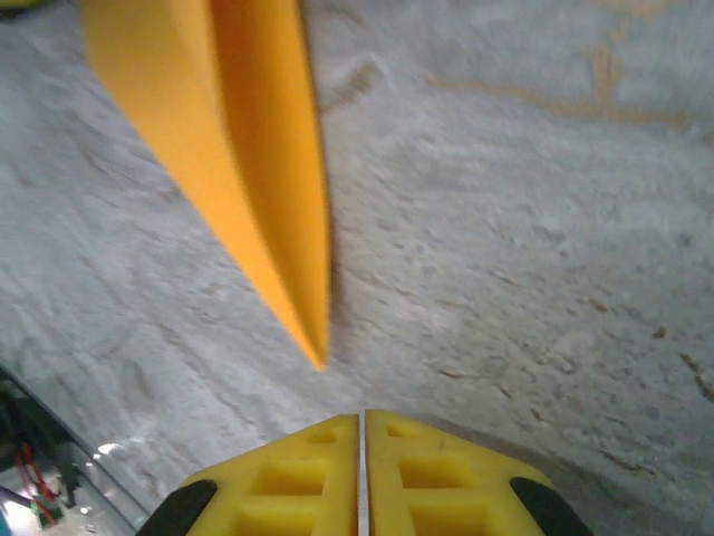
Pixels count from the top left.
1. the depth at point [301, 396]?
Around 5.2 in.
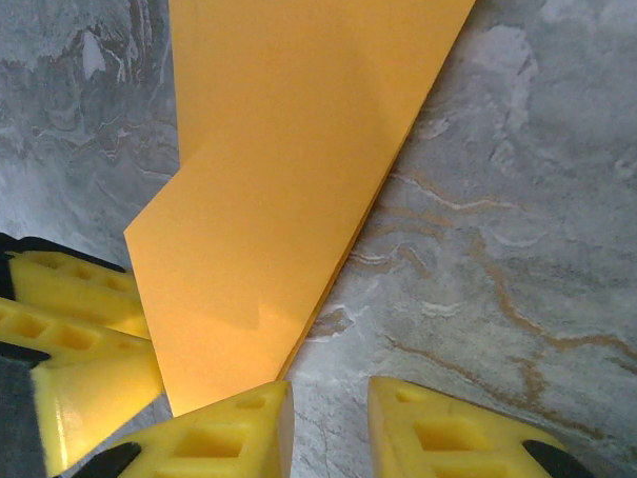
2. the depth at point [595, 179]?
Around 2.4 in.
